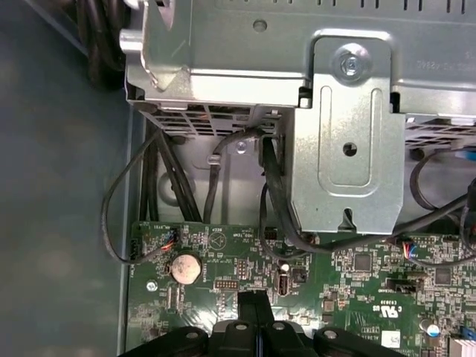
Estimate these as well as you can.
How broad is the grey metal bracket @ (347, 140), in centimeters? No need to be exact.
~5 cm
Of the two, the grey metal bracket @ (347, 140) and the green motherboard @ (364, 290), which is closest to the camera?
the grey metal bracket
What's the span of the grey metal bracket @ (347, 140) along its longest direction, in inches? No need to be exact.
~3 in
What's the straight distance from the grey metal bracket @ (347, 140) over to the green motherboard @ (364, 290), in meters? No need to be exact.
~0.13 m
